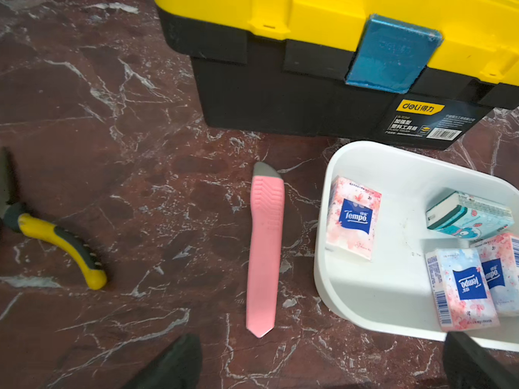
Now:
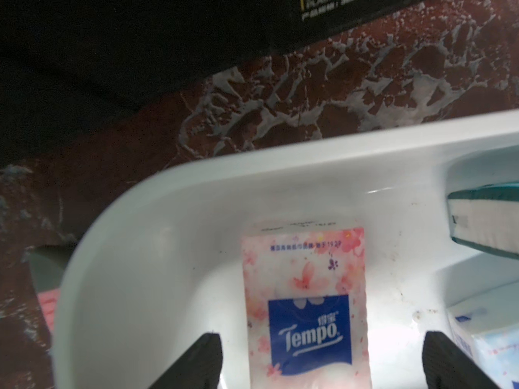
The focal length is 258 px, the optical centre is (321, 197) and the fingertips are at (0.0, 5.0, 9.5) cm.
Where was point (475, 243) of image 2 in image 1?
[437, 220]
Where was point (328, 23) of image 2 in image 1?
[389, 138]
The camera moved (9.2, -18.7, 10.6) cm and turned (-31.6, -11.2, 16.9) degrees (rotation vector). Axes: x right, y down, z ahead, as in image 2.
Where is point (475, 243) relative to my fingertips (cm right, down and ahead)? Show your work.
Match in image 1: (437, 220)
Lens distortion: small
Corrected for the turn = (437, 220) rotated by (31.6, 11.2, -16.9) degrees = (509, 4)
Disparity in y = 4 − 243 = -239 px
Pixels from centre = 4 − 197 = -193 px
Depth = (focal length × move down − pixels from centre × move ahead) ÷ disparity = (258 × (-18.7) − (-193) × 10.6) ÷ (-239) = (-4824.6 − (-2045.8)) ÷ (-239) = -2778.8 ÷ (-239) = 11.6 cm
Right of the camera ≈ 6.9 cm
Down from the camera ≈ 1.9 cm
From the fingertips = (right, down, depth) − fingertips = (6.9, 1.9, 11.6) − (0.0, 5.0, 9.5) = (6.9, -3.1, 2.1) cm
Is that point where the fingertips would close? no
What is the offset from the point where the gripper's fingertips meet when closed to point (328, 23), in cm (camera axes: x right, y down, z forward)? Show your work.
Match in image 1: (389, 138)
Lens distortion: small
Corrected for the turn = (389, 138) rotated by (31.6, 11.2, -16.9) degrees = (430, -112)
Disparity in y = -112 − 23 = -135 px
Pixels from centre = -112 − 197 = -309 px
Depth = (focal length × move down − pixels from centre × move ahead) ÷ disparity = (258 × (-18.7) − (-309) × 10.6) ÷ (-135) = (-4824.6 − (-3275.4)) ÷ (-135) = -1549.2 ÷ (-135) = 11.5 cm
Right of the camera ≈ 0.3 cm
Down from the camera ≈ -7.3 cm
From the fingertips = (right, down, depth) − fingertips = (0.3, -7.3, 11.5) − (0.0, 5.0, 9.5) = (0.3, -12.3, 2.0) cm
Is that point where the fingertips would close? no
